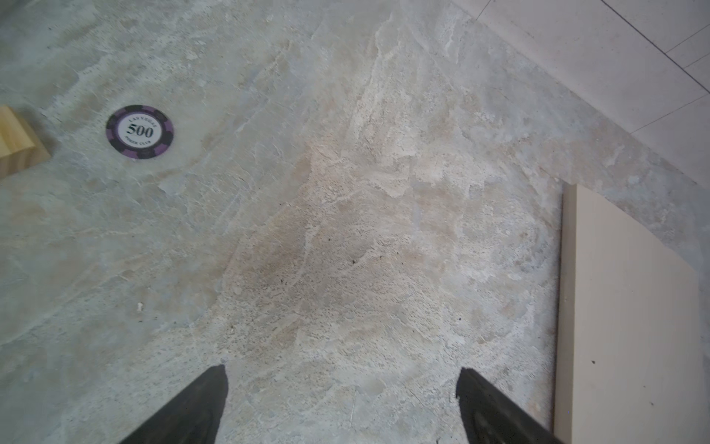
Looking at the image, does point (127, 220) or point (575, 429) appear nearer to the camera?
point (127, 220)

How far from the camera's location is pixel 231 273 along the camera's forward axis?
0.575 feet

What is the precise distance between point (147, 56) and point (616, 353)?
521mm

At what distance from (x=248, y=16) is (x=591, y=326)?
45.7 centimetres

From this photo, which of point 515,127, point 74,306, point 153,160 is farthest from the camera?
point 515,127

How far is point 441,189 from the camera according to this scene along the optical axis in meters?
0.25

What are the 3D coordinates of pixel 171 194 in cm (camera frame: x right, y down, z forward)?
(-12.3, -2.7, 17.7)

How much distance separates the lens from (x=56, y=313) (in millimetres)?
143

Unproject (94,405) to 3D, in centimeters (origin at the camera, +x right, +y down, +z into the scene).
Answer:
(-14.1, 8.9, 13.8)

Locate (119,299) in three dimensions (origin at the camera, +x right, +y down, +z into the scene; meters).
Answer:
(-0.140, 0.037, 0.154)

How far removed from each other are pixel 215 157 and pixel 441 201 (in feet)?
0.68

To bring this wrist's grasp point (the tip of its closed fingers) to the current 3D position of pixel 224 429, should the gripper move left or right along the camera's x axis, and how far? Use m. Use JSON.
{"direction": "left", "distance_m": 0.073}

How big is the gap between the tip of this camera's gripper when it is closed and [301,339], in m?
0.09

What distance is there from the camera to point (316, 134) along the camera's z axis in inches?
8.76

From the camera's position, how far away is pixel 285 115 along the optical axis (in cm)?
21.8

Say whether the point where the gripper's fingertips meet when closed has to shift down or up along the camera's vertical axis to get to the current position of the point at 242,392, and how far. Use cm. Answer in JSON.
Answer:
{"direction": "down", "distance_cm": 4.3}

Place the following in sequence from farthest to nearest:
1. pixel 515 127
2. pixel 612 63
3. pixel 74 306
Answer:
1. pixel 612 63
2. pixel 515 127
3. pixel 74 306

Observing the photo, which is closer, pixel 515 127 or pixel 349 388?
pixel 349 388

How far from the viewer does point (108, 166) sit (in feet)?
0.56

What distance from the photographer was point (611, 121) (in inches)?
15.27

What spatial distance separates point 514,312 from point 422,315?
10.4cm

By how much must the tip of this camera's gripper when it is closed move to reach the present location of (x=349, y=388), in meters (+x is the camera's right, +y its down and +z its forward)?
(0.005, 0.052, 0.085)

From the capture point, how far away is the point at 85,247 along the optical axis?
0.509 feet

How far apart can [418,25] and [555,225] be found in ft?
0.91

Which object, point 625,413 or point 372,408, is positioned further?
point 625,413

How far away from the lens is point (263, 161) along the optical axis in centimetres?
20.2

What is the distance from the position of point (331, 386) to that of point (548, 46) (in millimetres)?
509
